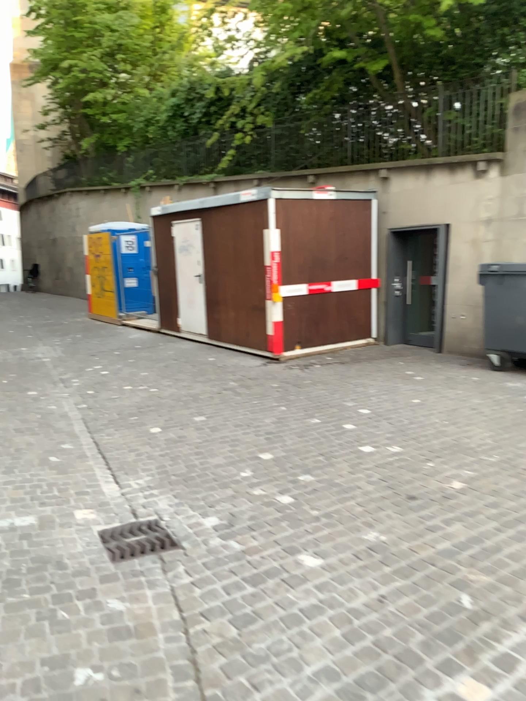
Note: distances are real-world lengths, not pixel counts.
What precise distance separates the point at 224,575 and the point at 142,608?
0.45m

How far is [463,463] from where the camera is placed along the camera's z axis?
4223 mm

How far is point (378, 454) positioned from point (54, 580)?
255 cm

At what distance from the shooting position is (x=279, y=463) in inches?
173

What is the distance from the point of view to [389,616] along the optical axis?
2.47 m

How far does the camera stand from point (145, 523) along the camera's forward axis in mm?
3506

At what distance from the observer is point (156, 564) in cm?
299

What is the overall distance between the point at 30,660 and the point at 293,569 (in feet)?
4.05

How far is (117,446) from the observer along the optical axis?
4.86 meters

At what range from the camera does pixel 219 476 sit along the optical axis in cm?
420

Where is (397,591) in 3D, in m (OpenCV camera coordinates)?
(0.60, 1.10, 2.64)

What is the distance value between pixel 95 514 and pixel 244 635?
1.57m

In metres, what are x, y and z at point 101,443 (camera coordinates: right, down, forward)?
(-1.37, 0.80, 4.91)

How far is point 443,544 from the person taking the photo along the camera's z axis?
3045 mm

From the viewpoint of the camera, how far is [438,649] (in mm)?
2248

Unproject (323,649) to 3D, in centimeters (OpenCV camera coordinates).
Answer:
(23, 118, 229)
